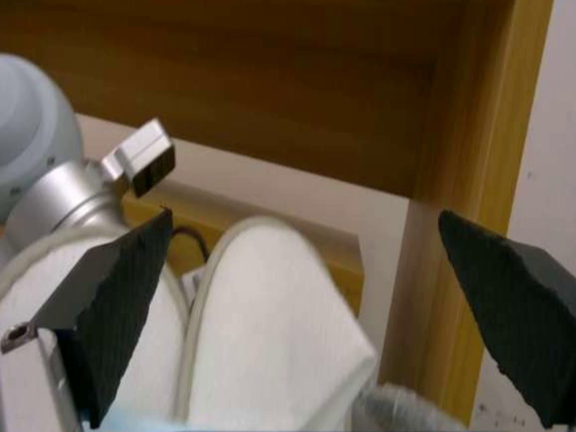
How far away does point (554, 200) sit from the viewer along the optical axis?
805 millimetres

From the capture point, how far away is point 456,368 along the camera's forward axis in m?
0.267

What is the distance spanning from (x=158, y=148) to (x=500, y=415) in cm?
98.3

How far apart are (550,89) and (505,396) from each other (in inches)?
23.16

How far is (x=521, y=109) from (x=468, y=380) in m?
0.166

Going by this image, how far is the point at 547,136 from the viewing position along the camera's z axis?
80.3 centimetres

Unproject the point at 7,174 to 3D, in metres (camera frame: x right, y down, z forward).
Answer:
(-0.211, -0.023, 0.235)

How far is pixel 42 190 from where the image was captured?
0.766 feet

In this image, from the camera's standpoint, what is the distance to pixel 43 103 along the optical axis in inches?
9.89

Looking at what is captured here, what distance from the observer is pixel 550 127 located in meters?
0.800

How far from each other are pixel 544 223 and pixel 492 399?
368 millimetres

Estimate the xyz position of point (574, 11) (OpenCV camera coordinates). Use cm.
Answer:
(67.3, -36.1, 77.9)

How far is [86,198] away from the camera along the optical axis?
24.3 cm

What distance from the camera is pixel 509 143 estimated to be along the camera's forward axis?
10.05 inches

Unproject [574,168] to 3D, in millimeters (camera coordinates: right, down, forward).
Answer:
(691, -85, 792)

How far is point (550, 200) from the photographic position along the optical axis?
0.807 metres

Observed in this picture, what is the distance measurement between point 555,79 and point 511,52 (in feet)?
2.412
